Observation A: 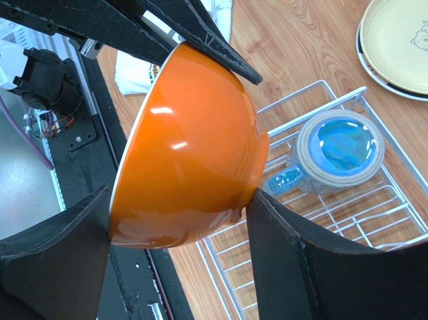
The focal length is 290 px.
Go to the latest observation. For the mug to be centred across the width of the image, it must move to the left.
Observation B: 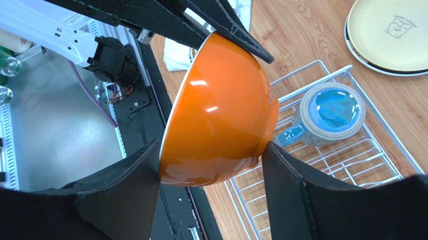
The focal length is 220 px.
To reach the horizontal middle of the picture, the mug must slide left.
